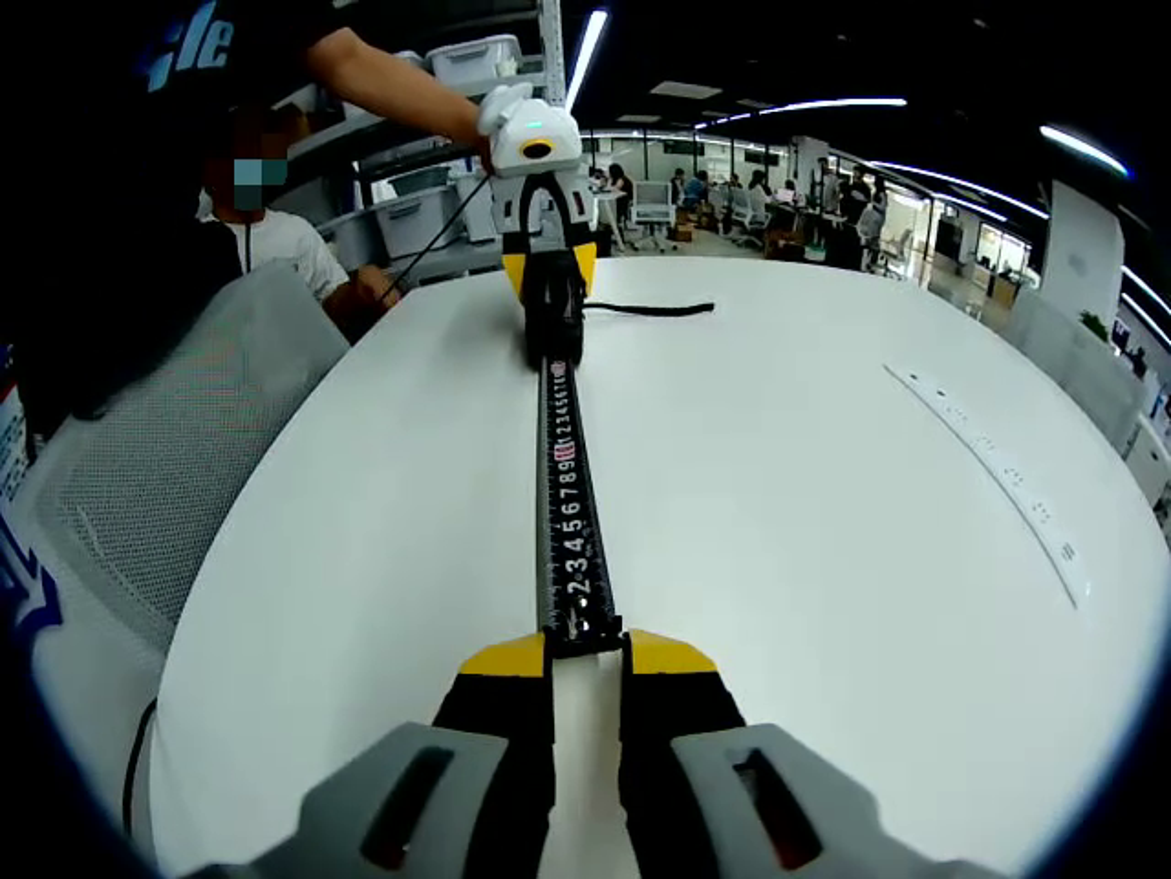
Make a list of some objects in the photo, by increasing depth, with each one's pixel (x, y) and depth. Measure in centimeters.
1. metal shelf: [460, 257], 101.3 cm
2. gray plastic storage bin: [408, 184], 106.8 cm
3. gray plastic storage bin: [478, 217], 107.6 cm
4. gray plastic storage bin: [355, 238], 107.7 cm
5. gray plastic storage bin: [407, 224], 108.4 cm
6. white office chair: [652, 207], 354.6 cm
7. white office chair: [891, 262], 370.5 cm
8. white office chair: [752, 222], 405.5 cm

